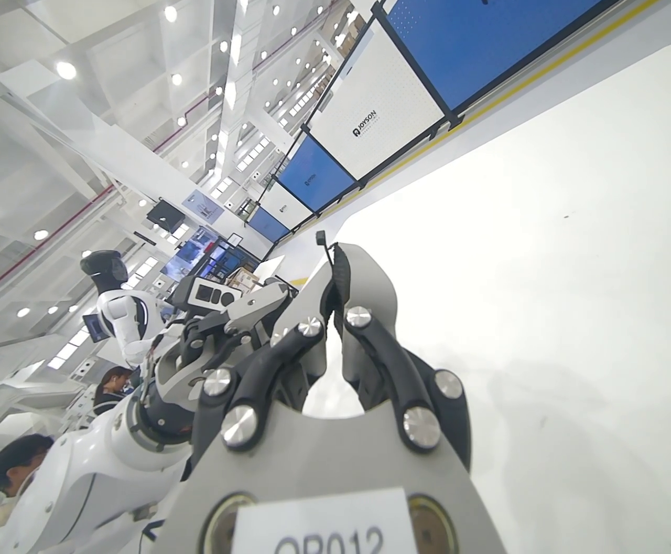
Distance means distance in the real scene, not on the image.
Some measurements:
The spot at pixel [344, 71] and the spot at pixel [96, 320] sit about 240 centimetres from each other.
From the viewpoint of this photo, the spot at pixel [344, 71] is 198 centimetres away.
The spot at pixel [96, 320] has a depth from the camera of 118 centimetres.
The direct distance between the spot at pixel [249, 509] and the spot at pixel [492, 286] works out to 25 centimetres.
